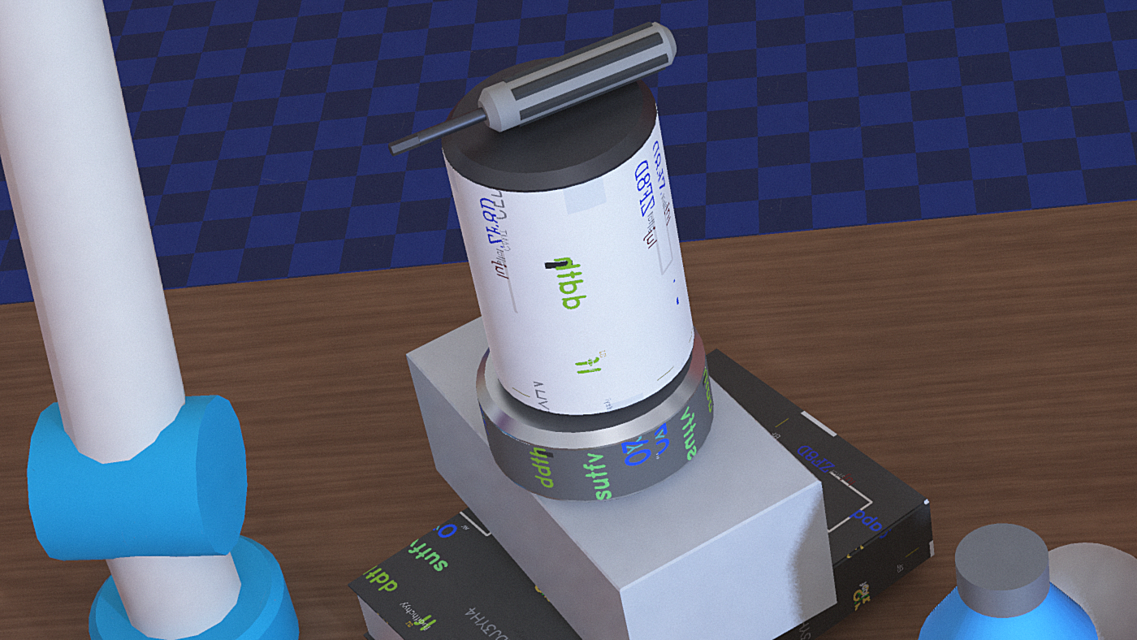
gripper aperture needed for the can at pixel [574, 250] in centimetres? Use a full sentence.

The can at pixel [574, 250] has a width of 7.3 cm.

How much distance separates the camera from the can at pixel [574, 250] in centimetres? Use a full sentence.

The depth of the can at pixel [574, 250] is 84.3 cm.

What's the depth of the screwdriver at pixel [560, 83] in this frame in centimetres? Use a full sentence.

The range from the camera to the screwdriver at pixel [560, 83] is 84.1 cm.

